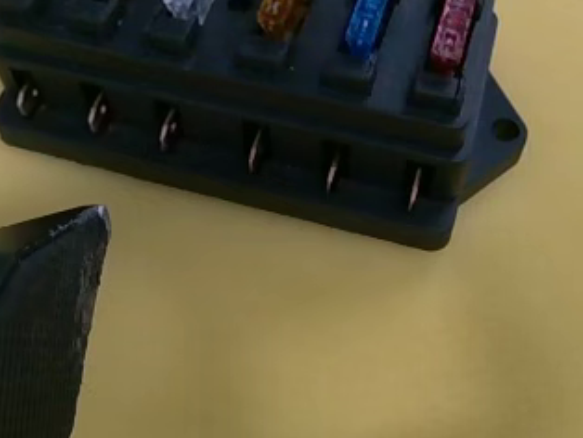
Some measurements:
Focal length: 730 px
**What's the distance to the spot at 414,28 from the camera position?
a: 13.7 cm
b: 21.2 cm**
a

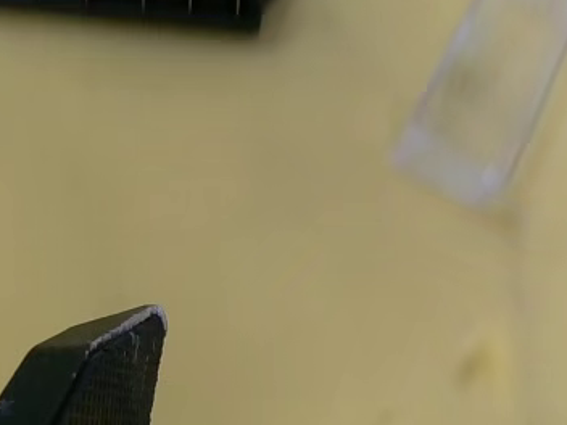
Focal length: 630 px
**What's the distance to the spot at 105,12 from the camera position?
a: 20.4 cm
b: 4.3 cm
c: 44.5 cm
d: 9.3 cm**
a

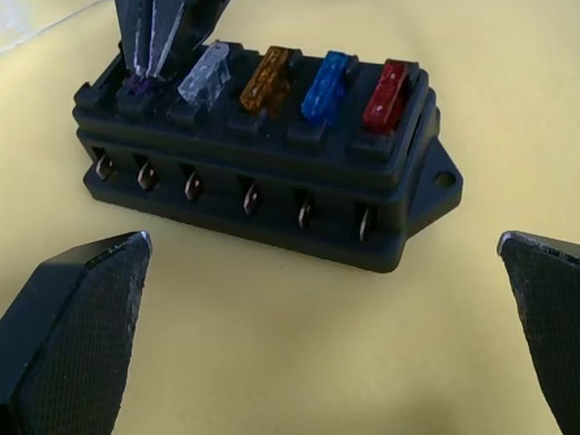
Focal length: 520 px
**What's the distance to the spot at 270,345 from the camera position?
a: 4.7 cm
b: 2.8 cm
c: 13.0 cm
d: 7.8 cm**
c

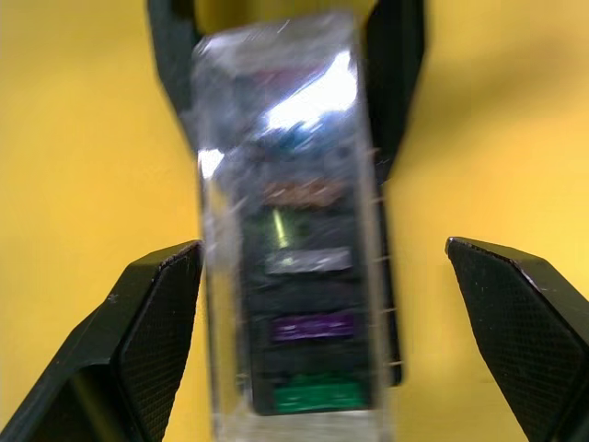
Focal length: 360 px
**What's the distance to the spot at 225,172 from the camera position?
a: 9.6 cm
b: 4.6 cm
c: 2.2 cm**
a

